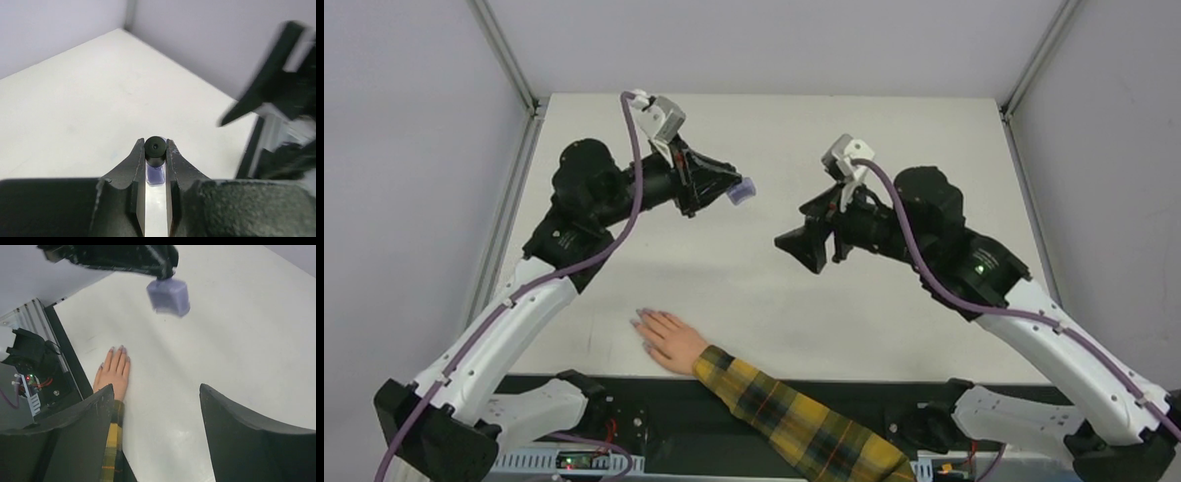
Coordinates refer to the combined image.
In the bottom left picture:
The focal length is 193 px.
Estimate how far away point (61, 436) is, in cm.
6.5
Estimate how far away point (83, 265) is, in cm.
17.3
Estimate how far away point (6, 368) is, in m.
0.569
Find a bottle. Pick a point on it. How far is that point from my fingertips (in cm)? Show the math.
Where the fingertips would meet: at (156, 388), depth ≈ 14.9 cm
Bottle: at (168, 294), depth ≈ 17.2 cm
Ahead = object depth - fingertip depth = 17.2 - 14.9 = 2.3 cm
Right of the fingertips ≈ 1.0 cm
Down from the fingertips ≈ -8.1 cm
Straight-line distance = √(ahead² + right² + down²) = √(2.3² + 1.0² + (-8.1)²) = 8.5 cm
